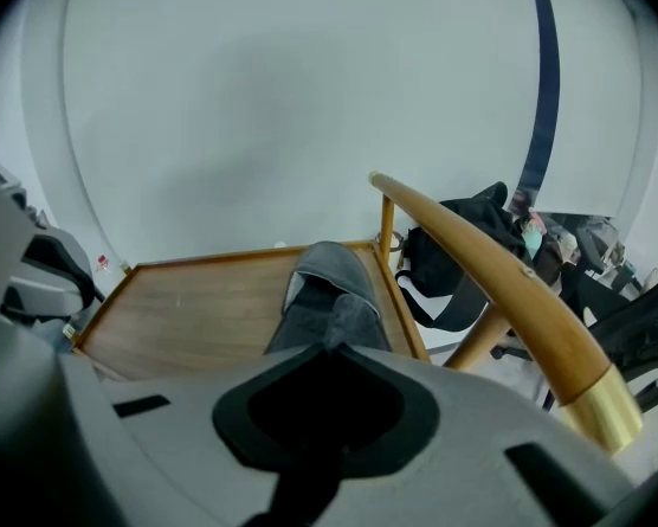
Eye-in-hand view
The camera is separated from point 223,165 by 0.414 m.
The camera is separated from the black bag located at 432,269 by 0.522 m.
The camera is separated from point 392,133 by 0.395 m.
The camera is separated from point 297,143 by 0.404 m.
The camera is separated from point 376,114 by 0.365 m.
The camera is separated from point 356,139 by 0.405 m.
